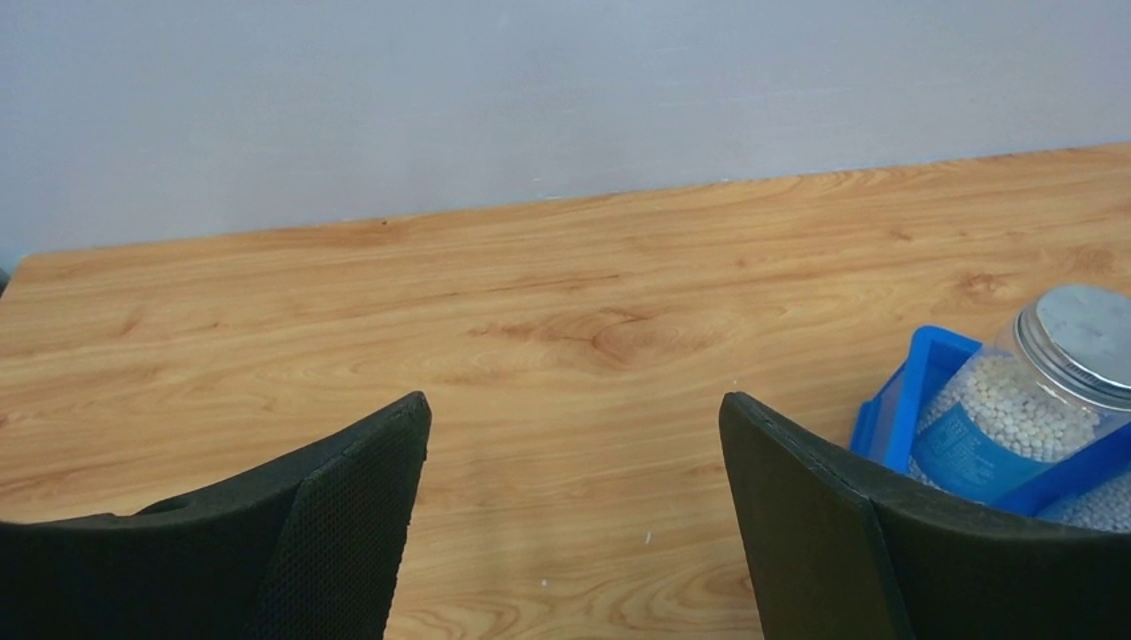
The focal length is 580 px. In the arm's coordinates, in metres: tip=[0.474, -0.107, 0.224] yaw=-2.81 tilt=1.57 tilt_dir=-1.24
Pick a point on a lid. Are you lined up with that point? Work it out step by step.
Lid: pixel (1074, 326)
Spot straight below the gripper: (570, 608)
Error right in the picture ≈ 0.206 m
Error up in the picture ≈ 0.074 m
Picture right, in the arm's axes = (cos(yaw), sin(yaw)) = (cos(-2.81), sin(-2.81)) = (-0.946, -0.326)
Picture up, in the arm's axes = (-sin(yaw), cos(yaw)) = (0.326, -0.946)
Move = error right × picture right + error up × picture up = 0.206 × (-0.946, -0.326) + 0.074 × (0.326, -0.946) = (-0.171, -0.137) m
Goal = tip + move = (0.474, -0.107) + (-0.171, -0.137) = (0.303, -0.244) m
Length of the move = √((-0.171)² + (-0.137)²) = 0.219 m
Lined up (within 0.02 m)? 0.219 ≥ 0.02, so no
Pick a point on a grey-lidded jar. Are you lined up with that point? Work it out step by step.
Grey-lidded jar: pixel (1034, 399)
Spot straight below the gripper: (570, 608)
Error right in the picture ≈ 0.198 m
Error up in the picture ≈ 0.057 m
Picture right, in the arm's axes = (cos(yaw), sin(yaw)) = (cos(-2.81), sin(-2.81)) = (-0.946, -0.326)
Picture up, in the arm's axes = (-sin(yaw), cos(yaw)) = (0.326, -0.946)
Move = error right × picture right + error up × picture up = 0.198 × (-0.946, -0.326) + 0.057 × (0.326, -0.946) = (-0.169, -0.118) m
Goal = tip + move = (0.474, -0.107) + (-0.169, -0.118) = (0.305, -0.225) m
Length of the move = √((-0.169)² + (-0.118)²) = 0.206 m
Lined up (within 0.02 m)? 0.206 ≥ 0.02, so no
